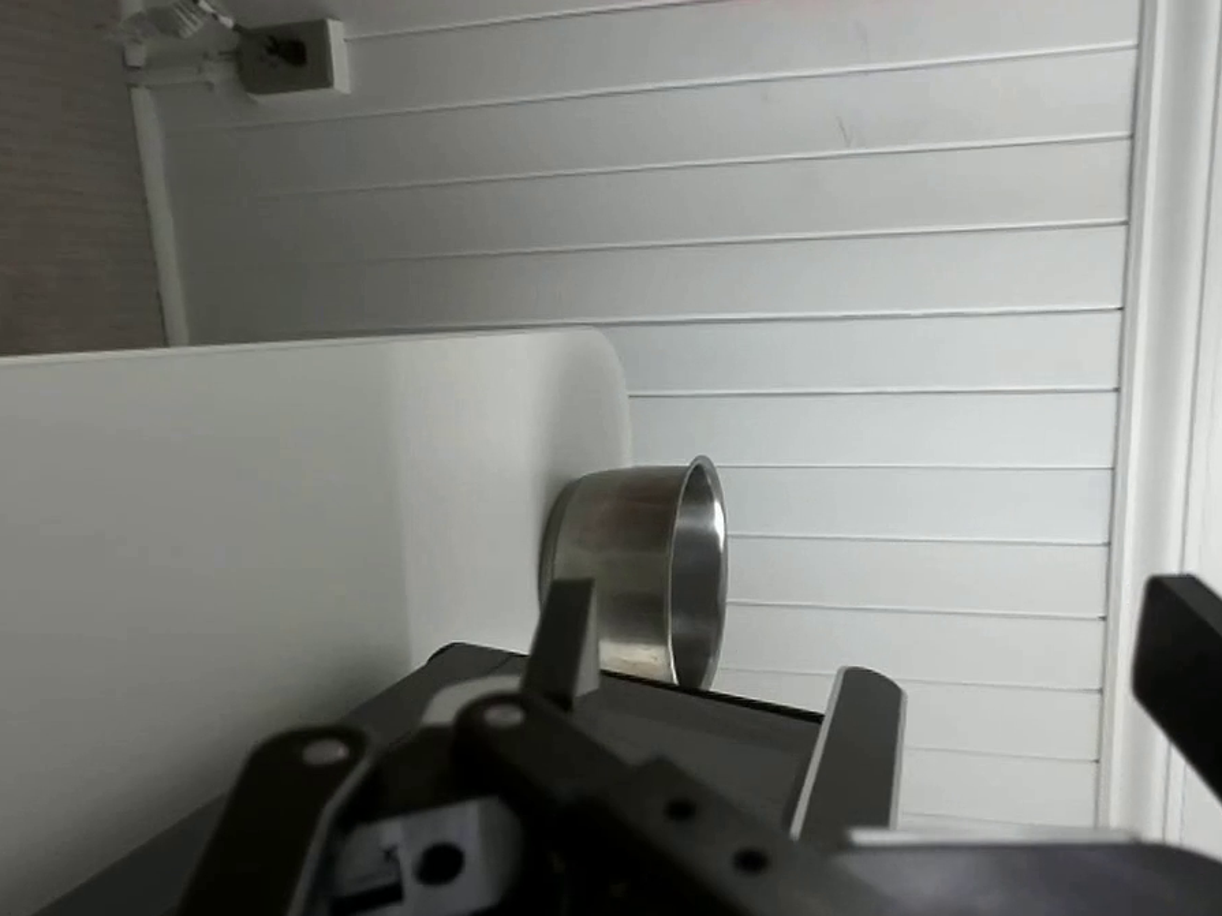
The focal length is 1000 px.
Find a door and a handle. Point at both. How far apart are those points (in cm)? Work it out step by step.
Door: at (701, 746), depth ≈ 35.7 cm
Handle: at (851, 758), depth ≈ 28.8 cm
Gap in the image plane ≈ 4.4 cm
Depth gap = 35.7 − 28.8 = 6.9 cm
Distance = √(gap in the image plane² + depth gap²) = √(4.4² + 6.9²) = 8.2 cm
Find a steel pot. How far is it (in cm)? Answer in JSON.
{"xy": [626, 572], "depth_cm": 55.0}
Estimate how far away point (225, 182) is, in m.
1.214
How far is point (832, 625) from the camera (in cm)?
116.3
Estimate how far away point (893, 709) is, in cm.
32.4
